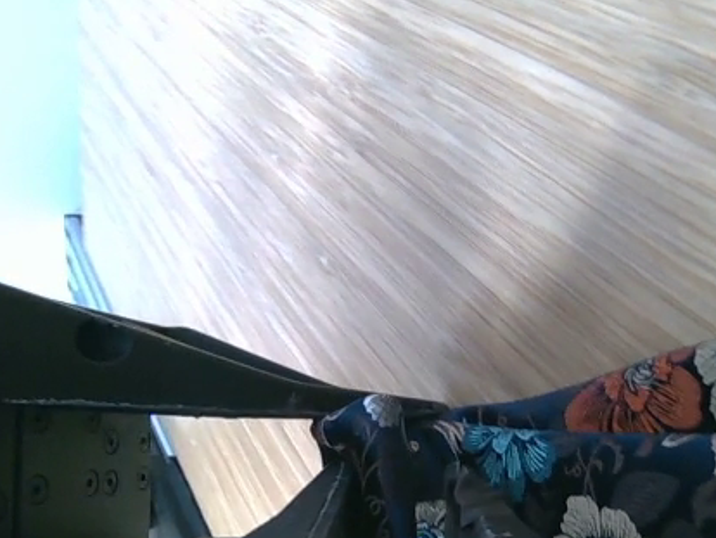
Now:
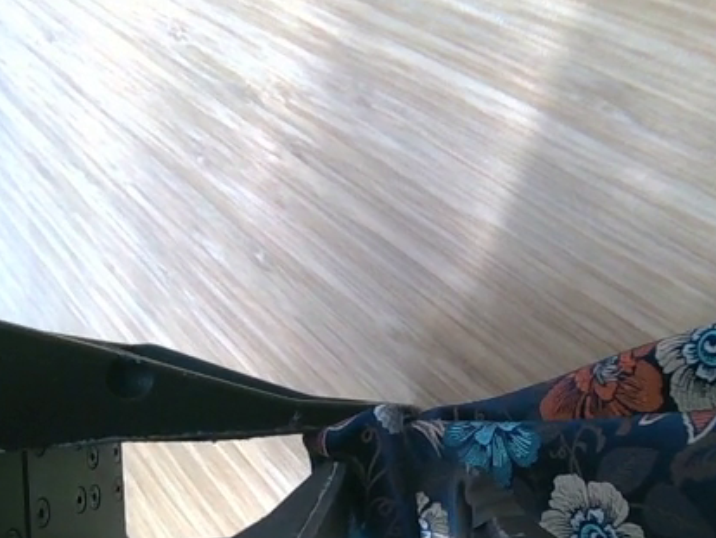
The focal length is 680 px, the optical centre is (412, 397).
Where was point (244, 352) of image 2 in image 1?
[308, 358]
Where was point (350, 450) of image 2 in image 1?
moved
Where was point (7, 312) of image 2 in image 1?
[122, 303]
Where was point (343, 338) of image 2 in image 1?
[398, 352]
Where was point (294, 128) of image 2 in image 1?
[358, 123]
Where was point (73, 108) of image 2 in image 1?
[173, 106]
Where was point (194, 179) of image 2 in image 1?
[269, 177]
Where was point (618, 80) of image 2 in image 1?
[705, 56]
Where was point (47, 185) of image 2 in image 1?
[152, 182]
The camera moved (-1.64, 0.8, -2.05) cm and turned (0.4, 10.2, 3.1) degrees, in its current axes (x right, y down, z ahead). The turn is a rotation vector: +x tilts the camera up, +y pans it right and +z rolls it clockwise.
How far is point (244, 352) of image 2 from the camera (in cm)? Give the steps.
In image 1: (308, 358)
Lens distortion: small
With the camera's turn undone = (308, 358) rotated by (-0.4, -10.2, -3.1) degrees = (177, 370)
Shift in x = 177 - 244 = -67 px
Pixels from centre = 177 - 412 = -235 px
Depth = (focal length × move right - pixels from centre × move ahead) / shift = (680 × (-1.64) - (-235) × (-2.05)) / (-67) = (-1115.2 - 481.75) / (-67) = -1596.95 / (-67) = 23.8 cm
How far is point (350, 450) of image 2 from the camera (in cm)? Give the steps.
In image 1: it moved, so can't triangulate
Depth by eye ≈ 14.1 cm
